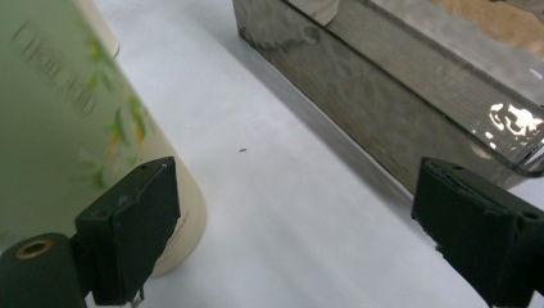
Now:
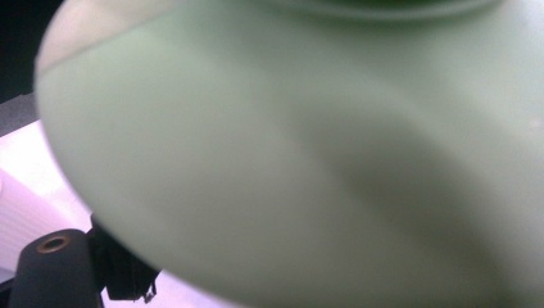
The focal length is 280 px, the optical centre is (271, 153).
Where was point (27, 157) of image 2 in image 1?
out of view
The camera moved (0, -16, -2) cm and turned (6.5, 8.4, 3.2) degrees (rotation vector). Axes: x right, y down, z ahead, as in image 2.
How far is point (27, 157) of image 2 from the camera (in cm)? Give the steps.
Match in image 1: out of view, so can't triangulate
Estimated depth ≈ 34.7 cm
